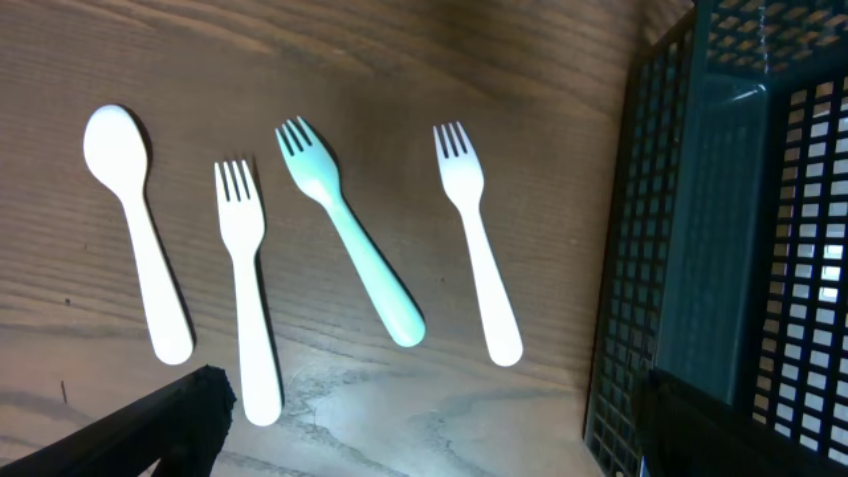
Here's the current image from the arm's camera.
**In the end effector's frame, what displacement reaches the white spoon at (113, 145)? Measure in cm.**
Left: 18.7 centimeters, up: 1.1 centimeters and forward: 18.1 centimeters

**The white fork at (240, 217) closer than 41 centimeters to the fingertips? Yes or no?**
Yes

**Need the left-right offset of the black basket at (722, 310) wrt the fingertips. Measure in cm.**
Right: 20.0 centimeters

**What's the distance from my viewpoint to the black basket? Measure in cm.**
28.9 centimeters

